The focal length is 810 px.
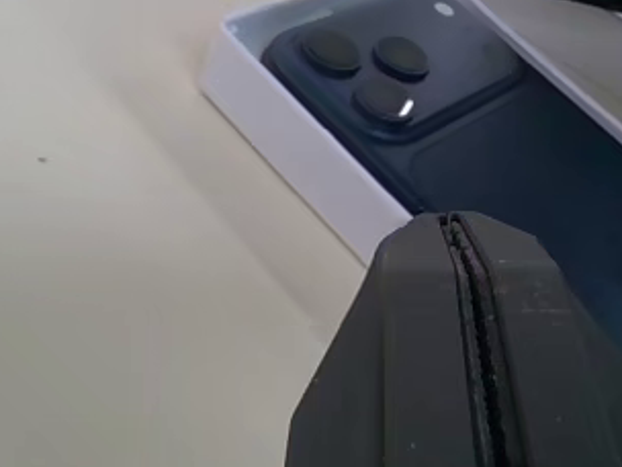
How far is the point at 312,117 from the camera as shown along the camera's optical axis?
183mm

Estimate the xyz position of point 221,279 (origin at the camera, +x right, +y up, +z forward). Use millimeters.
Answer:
(-19, -10, 181)

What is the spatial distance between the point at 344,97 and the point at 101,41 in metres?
0.07

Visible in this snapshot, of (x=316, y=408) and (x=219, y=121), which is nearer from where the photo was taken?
(x=316, y=408)

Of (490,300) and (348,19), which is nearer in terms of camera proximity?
(490,300)

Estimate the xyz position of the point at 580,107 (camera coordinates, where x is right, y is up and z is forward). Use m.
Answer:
(0.074, 0.035, 0.216)

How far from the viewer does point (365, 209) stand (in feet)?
0.59

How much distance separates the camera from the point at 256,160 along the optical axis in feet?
0.68

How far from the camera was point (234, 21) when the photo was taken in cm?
19.0

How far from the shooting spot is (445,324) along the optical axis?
0.233 feet

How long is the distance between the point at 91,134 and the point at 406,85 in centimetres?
7.6

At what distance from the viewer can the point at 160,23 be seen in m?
0.23

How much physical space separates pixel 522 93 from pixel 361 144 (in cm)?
5.8

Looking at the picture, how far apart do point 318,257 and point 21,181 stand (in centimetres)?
6.8

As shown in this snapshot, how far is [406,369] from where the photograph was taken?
67 millimetres

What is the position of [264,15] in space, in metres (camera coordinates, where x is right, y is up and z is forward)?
(-0.011, 0.053, 0.194)

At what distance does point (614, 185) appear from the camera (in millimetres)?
202

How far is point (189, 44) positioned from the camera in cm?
22.7

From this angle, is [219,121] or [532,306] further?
[219,121]

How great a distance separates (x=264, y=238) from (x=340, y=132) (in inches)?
1.23
